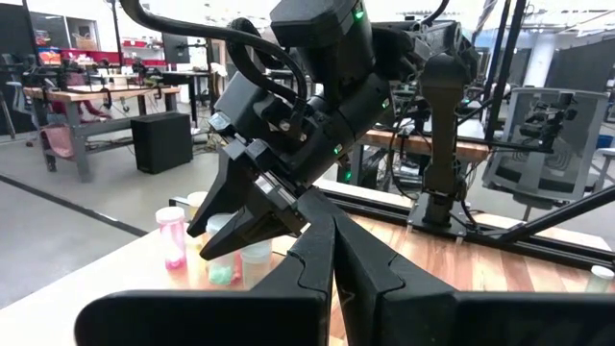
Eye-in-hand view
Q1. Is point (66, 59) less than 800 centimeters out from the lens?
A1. yes

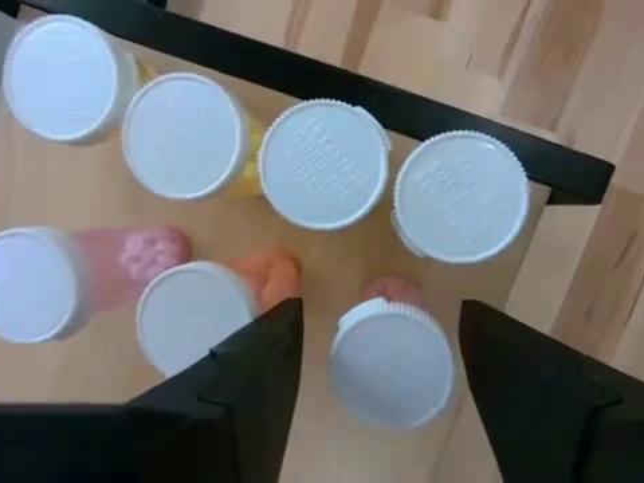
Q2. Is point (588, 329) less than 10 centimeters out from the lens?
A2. no

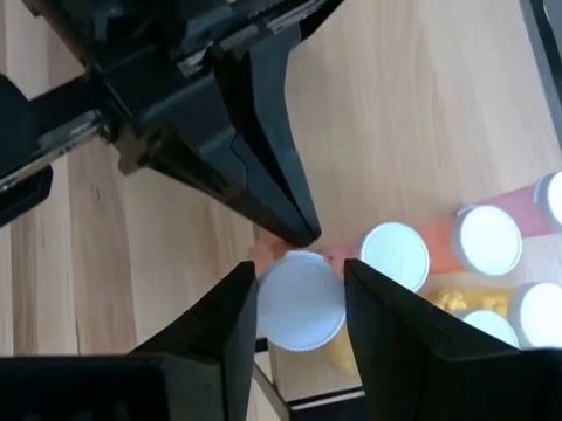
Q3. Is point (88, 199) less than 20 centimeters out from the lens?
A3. no

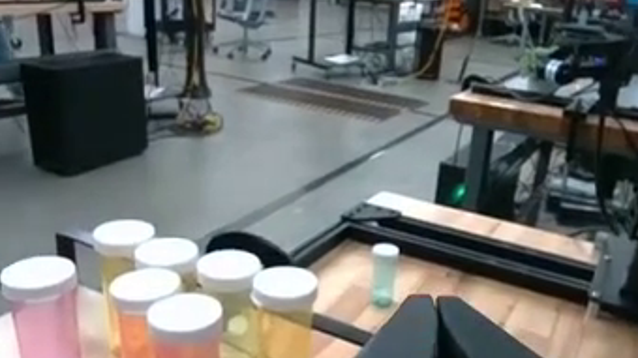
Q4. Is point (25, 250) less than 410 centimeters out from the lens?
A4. yes

